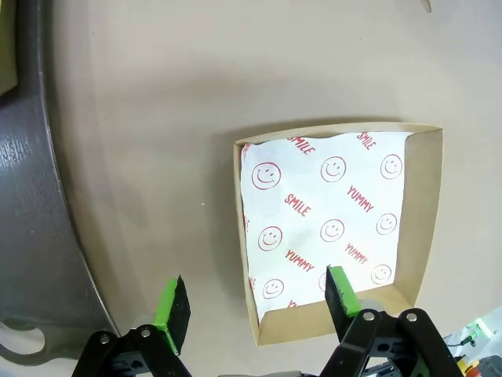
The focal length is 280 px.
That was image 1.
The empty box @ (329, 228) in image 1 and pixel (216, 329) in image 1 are 0.12m apart.
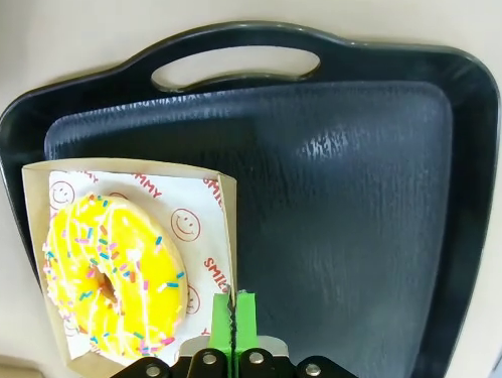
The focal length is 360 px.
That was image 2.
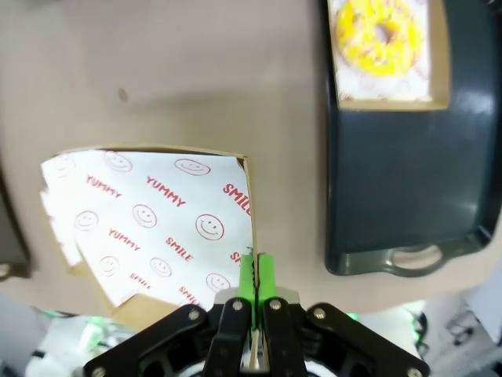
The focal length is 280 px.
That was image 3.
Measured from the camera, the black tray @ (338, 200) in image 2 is 0.21m away.
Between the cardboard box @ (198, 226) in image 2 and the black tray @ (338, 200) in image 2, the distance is 0.09m.
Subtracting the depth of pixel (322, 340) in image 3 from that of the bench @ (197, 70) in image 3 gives 0.19m.
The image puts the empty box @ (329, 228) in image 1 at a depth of 0.19m.
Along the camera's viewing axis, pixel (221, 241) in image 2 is 0.16m out.
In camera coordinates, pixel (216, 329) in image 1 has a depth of 0.21m.
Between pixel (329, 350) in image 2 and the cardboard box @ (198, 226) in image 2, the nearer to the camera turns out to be the cardboard box @ (198, 226) in image 2.
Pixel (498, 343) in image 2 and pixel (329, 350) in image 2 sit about 0.17m from each other.
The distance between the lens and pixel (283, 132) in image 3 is 0.31m.
